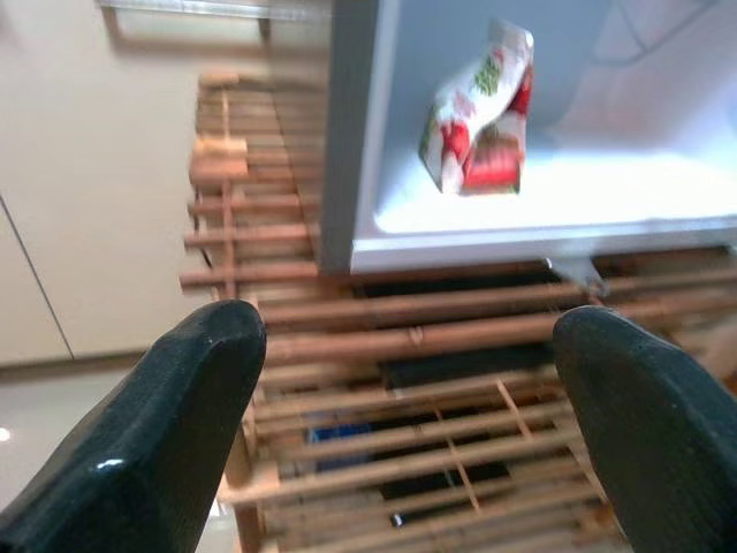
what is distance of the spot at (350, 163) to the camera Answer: around 29.1 cm
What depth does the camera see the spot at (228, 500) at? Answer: around 40.4 cm
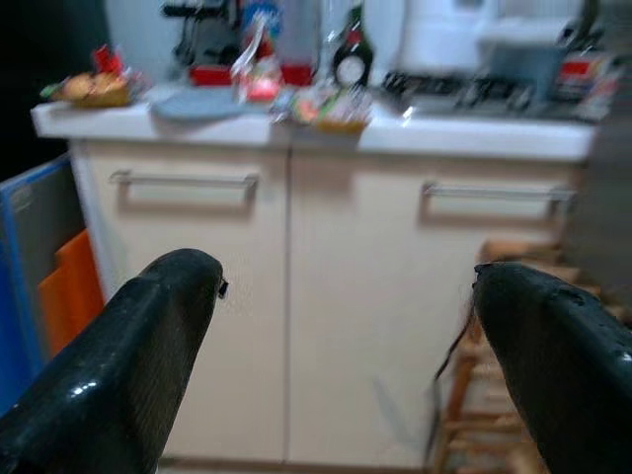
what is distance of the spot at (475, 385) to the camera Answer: around 66.7 cm
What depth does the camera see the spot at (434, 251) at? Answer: around 60.0 cm
